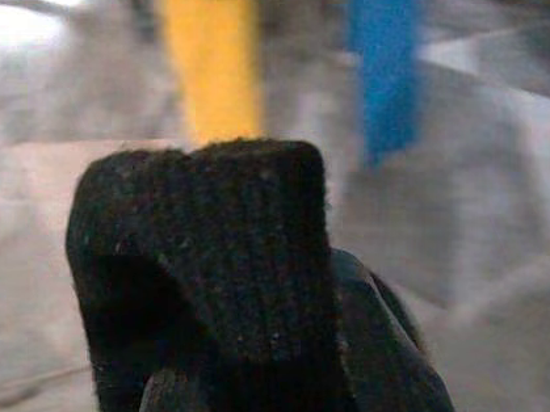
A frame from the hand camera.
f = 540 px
Say the depth of the point at (537, 135).
=> 89.8 centimetres
Please verify whether the lens is less than 100 centimetres from the point at (412, 190).
=> yes
Which one is less deep in the scene, the point at (167, 273) or the point at (395, 146)?
=> the point at (167, 273)
How far back from the lens is the point at (84, 298)?
=> 8.0 centimetres
Tell me the distance from the camera to the point at (204, 311).
=> 6.0 centimetres
